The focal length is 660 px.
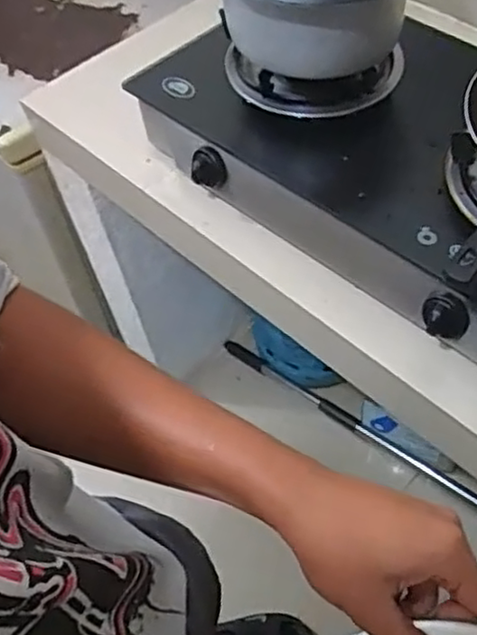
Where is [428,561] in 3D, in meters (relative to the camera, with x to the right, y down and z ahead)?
(0.099, 0.126, 0.337)

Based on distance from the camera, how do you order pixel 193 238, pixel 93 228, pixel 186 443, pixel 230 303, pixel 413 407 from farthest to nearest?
pixel 230 303
pixel 93 228
pixel 193 238
pixel 413 407
pixel 186 443

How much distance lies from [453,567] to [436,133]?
21.65 inches

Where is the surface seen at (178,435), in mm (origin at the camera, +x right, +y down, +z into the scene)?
(-31, 65, 376)

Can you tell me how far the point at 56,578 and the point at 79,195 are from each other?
0.902 m

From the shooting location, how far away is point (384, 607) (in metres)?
0.345

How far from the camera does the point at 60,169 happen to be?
1092 millimetres

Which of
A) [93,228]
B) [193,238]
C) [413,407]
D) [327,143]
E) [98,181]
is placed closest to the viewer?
[413,407]

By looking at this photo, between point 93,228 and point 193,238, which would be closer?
point 193,238

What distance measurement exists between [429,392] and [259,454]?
368 mm

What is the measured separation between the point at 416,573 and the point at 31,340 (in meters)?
0.241

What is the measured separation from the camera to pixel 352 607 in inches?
13.62

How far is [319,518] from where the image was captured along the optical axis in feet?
1.153

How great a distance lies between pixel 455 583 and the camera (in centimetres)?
34.3

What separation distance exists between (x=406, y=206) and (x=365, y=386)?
0.689 feet

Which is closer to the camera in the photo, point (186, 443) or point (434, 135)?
point (186, 443)

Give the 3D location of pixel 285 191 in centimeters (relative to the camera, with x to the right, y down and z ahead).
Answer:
(5.6, -14.7, 76.4)

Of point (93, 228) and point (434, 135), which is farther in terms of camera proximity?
point (93, 228)

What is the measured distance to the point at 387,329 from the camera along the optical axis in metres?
0.734

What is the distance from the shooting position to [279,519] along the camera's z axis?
356mm

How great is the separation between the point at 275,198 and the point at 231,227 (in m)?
0.082

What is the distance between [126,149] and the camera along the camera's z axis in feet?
3.065

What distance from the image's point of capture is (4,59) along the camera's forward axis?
1.235 m
